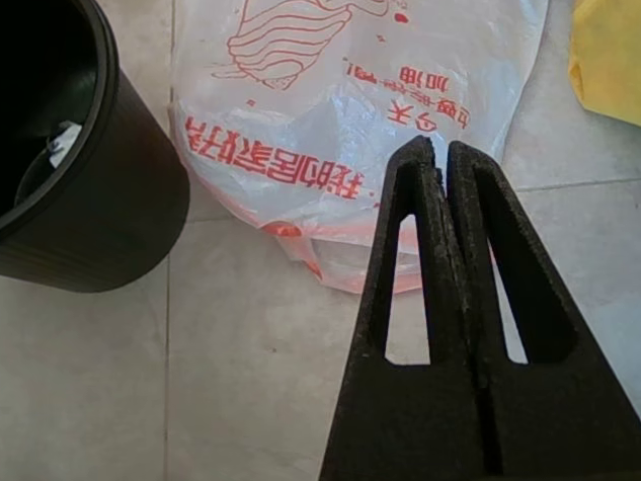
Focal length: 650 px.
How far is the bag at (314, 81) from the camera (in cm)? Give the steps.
Actual span ≈ 35.7 cm
Edge pixels: (174, 50), (508, 124)
Apparent span = √((508 − 174)² + (124 − 50)²) = 342 px
Depth = focal length × actual span ÷ apparent span = 650 × 35.7 ÷ 342 = 67.9 cm
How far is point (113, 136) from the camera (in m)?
0.47
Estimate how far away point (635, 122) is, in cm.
64.4
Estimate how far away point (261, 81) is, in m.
0.60
